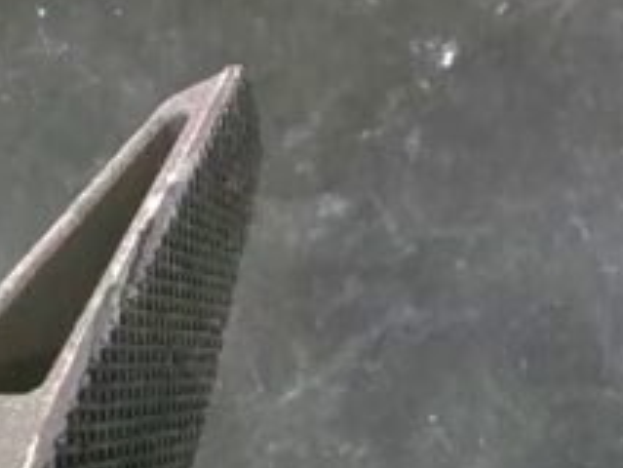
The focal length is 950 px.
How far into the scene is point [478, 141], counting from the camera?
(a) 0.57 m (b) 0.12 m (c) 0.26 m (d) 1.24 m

c

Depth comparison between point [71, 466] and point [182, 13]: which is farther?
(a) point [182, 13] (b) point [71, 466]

a

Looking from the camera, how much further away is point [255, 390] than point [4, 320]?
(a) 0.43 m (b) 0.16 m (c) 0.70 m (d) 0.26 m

b

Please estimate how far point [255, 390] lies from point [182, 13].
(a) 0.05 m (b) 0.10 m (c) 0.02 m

b

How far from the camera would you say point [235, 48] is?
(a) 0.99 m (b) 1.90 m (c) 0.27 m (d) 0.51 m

c

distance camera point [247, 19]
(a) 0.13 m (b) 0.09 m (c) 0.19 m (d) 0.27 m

d

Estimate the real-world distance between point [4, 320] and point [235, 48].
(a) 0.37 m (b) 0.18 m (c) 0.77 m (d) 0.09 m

b

